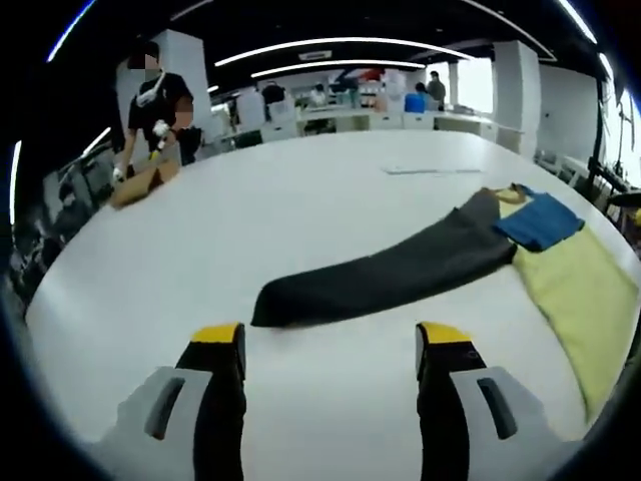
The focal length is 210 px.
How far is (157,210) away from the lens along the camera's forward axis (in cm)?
46.7

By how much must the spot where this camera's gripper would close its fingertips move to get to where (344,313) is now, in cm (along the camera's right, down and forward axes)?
(1.6, 1.9, 6.1)

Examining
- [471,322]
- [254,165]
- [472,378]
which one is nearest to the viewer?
[472,378]

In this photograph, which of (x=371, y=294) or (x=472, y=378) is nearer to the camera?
(x=472, y=378)

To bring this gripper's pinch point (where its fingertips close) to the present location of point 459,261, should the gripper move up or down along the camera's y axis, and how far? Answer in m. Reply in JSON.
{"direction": "up", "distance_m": 0.023}

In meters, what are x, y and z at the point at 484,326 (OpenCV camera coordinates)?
(0.144, 0.083, 0.146)

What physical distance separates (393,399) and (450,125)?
3.475 metres

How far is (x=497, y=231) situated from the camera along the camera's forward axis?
0.237 m

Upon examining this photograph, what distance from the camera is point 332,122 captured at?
4.554 m

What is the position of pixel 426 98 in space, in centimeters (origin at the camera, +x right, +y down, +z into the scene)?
(117.0, -166.8, 197.7)

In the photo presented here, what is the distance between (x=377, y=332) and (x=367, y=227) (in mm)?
149

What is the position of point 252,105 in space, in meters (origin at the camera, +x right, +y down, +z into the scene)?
(-0.835, -1.433, 1.898)

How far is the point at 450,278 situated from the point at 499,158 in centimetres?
66.9

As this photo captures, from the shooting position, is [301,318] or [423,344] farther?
[301,318]

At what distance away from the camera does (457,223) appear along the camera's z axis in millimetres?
264

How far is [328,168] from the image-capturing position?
0.500 metres

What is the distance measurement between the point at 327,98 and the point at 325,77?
0.678 m

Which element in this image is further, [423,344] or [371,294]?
[371,294]

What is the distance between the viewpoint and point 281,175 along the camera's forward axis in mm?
500

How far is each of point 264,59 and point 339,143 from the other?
18.067ft

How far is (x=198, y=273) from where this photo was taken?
24.6 cm

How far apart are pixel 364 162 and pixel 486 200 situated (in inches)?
12.33

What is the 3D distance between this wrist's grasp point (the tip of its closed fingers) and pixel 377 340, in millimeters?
72

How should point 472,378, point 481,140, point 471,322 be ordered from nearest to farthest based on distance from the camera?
point 472,378
point 471,322
point 481,140

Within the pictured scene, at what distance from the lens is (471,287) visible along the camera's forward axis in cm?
18.3

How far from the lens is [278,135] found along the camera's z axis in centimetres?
211.7

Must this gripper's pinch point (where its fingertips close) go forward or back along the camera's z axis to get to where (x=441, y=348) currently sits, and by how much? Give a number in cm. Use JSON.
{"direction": "back", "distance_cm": 4.7}
